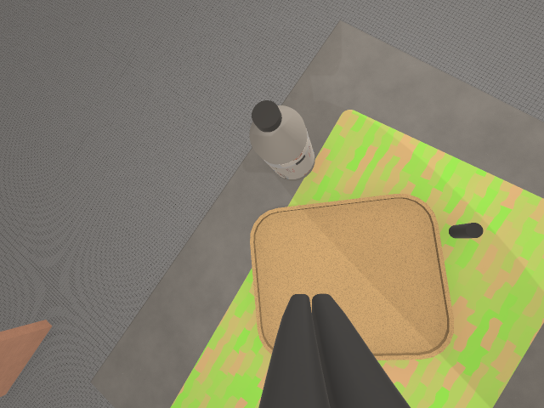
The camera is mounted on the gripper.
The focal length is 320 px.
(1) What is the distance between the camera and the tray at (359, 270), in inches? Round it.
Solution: about 19 inches
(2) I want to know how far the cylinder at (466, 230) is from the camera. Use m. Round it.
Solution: about 0.39 meters
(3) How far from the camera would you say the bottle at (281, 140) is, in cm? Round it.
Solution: about 36 centimeters
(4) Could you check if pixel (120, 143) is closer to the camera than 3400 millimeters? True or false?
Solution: true
